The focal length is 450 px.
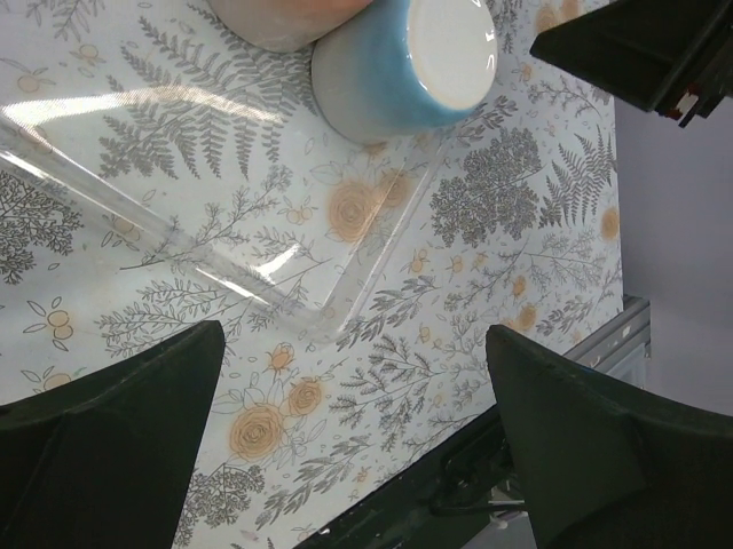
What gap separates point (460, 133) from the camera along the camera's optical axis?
382 mm

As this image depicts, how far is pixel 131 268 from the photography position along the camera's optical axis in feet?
0.844

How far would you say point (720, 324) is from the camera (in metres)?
0.545

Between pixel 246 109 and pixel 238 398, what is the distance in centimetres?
19.0

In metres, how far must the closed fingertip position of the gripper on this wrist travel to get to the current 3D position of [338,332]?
0.194

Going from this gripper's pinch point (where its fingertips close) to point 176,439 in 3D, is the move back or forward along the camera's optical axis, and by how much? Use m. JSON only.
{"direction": "back", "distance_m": 0.037}

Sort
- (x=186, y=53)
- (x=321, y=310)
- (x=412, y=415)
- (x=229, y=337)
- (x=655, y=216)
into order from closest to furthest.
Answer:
1. (x=186, y=53)
2. (x=229, y=337)
3. (x=321, y=310)
4. (x=412, y=415)
5. (x=655, y=216)

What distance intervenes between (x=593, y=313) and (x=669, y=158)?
0.199 metres

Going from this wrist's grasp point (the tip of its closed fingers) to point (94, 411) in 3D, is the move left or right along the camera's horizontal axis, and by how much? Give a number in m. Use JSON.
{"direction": "left", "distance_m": 0.045}

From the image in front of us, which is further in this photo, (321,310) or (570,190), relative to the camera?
(570,190)

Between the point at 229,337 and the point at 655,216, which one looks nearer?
the point at 229,337

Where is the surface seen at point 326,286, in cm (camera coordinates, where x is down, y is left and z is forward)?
(0.6, 2.2, 33.1)

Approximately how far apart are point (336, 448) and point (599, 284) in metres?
0.383

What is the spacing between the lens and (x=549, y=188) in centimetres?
45.9

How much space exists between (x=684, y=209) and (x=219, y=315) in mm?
540

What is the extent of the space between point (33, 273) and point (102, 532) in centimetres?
20.0

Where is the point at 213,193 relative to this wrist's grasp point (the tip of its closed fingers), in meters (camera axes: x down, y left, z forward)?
(-0.070, 0.087, 0.127)

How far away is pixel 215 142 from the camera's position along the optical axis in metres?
0.273

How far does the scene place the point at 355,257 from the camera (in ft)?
1.118

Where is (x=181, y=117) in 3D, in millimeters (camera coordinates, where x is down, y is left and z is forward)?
(-94, 103, 260)

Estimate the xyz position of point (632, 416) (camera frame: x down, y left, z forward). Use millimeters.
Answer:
(23, -45, 72)

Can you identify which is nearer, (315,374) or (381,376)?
(315,374)

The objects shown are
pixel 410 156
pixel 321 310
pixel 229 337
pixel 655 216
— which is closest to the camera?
pixel 229 337

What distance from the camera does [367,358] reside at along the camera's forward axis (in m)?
0.361

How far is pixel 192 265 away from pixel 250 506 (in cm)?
17.9

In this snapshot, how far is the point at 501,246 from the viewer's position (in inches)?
16.96

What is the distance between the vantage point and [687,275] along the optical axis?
1.814 ft
